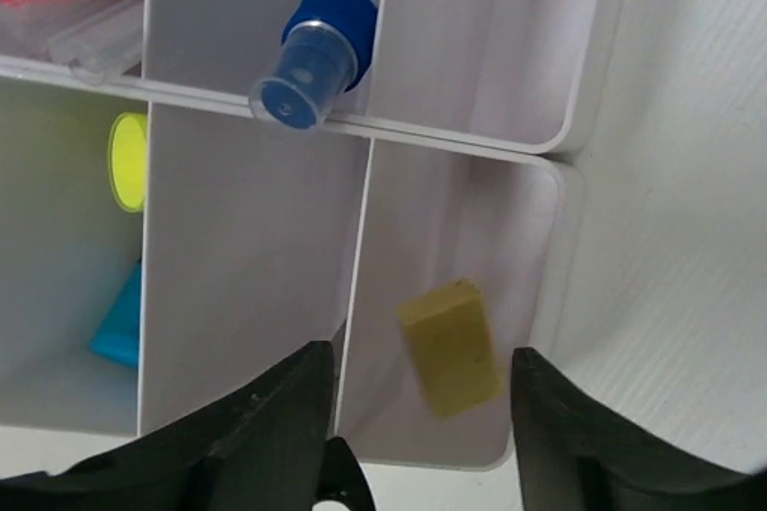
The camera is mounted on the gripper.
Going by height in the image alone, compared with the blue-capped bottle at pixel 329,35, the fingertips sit lower.
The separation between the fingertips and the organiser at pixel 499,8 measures 5 inches.
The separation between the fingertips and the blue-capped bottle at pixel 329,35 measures 3 inches.
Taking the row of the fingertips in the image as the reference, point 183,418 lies below it.
